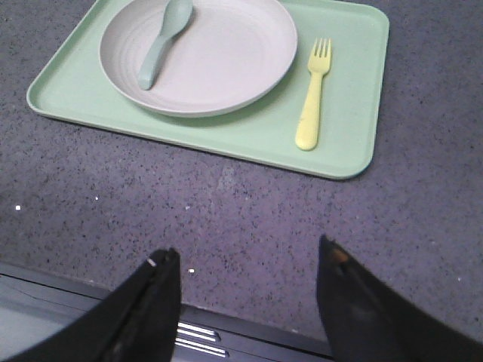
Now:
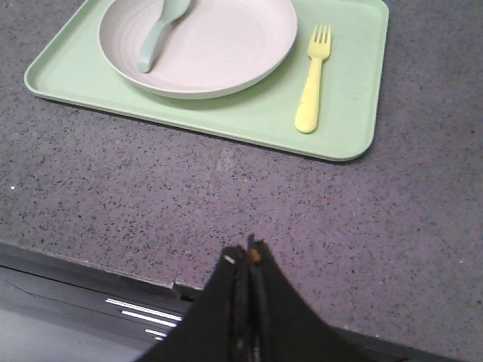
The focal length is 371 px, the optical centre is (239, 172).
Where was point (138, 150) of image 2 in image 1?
[140, 168]
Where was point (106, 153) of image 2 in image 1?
[108, 172]
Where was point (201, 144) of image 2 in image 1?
[202, 162]
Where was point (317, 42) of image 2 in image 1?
[317, 56]
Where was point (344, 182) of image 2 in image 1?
[344, 200]
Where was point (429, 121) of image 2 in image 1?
[429, 136]
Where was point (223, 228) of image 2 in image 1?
[224, 247]
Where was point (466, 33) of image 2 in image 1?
[465, 45]
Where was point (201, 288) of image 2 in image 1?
[205, 307]
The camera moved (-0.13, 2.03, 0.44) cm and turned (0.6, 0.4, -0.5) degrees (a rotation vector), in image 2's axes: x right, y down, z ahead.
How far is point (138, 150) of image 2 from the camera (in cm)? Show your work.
In image 1: (140, 168)
Lens distortion: small
With the camera's turn undone = (140, 168) rotated by (-0.6, -0.4, 0.5) degrees = (137, 171)
Shift in y = 171 − 150 = 21 px
Pixels from centre = 171 − 172 = -1 px
Depth = (focal length × move down − pixels from centre × move ahead) ÷ shift = (371 × 2.03 − (-1) × 0.44) ÷ 21 = (753.13 − (-0.44)) ÷ 21 = 753.57 ÷ 21 = 35.9 cm
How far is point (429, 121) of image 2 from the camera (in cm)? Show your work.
In image 1: (429, 136)
Lens distortion: small
With the camera's turn undone = (429, 136) rotated by (-0.6, -0.4, 0.5) degrees = (426, 142)
Shift in y = 142 − 121 = 21 px
Pixels from centre = 142 − 172 = -30 px
Depth = (focal length × move down − pixels from centre × move ahead) ÷ shift = (371 × 2.03 − (-30) × 0.44) ÷ 21 = (753.13 − (-13.2)) ÷ 21 = 766.33 ÷ 21 = 36.5 cm
